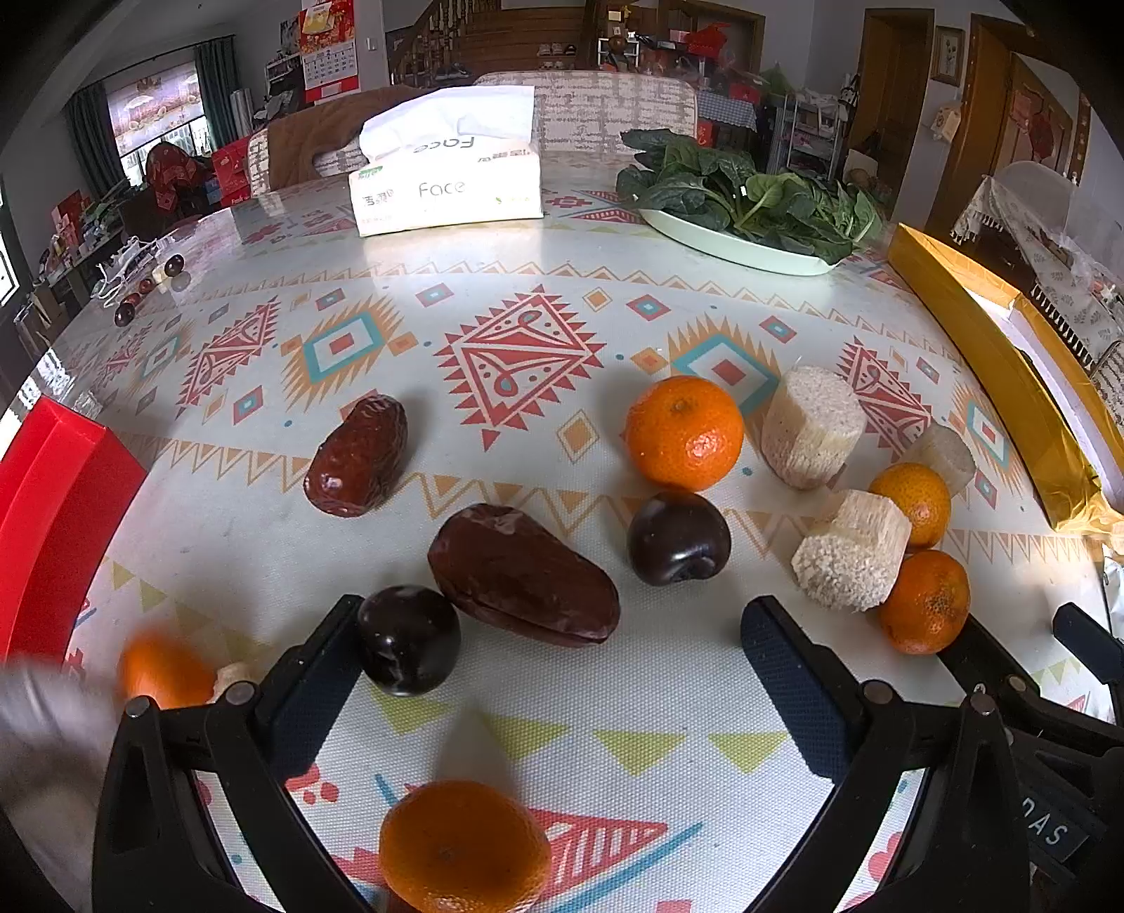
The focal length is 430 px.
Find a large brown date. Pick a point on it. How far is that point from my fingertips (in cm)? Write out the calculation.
Where the fingertips would meet: at (559, 586), depth ≈ 13.1 cm
Large brown date: at (497, 565), depth ≈ 9.2 cm
Ahead = object depth - fingertip depth = 9.2 - 13.1 = -3.9 cm
Right of the fingertips ≈ -1.3 cm
Down from the fingertips ≈ -1.5 cm
Total distance = sqrt(ahead^2 + right^2 + down^2) = sqrt((-3.9)^2 + (-1.3)^2 + (-1.5)^2) = 4.4 cm
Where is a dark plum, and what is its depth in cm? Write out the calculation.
Location: (676, 534)
Edge pixels: (627, 544), (728, 528)
Apparent span = sqrt((728 - 627)^2 + (544 - 528)^2) = 102 px
True span ≈ 2.7 cm
Depth = focal length * true span / apparent span = 430 * 2.7 / 102 = 11.4 cm
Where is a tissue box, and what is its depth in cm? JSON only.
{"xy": [450, 156], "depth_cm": 22.6}
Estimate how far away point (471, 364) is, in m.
0.173
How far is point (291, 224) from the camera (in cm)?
32.1
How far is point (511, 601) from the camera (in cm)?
9.0
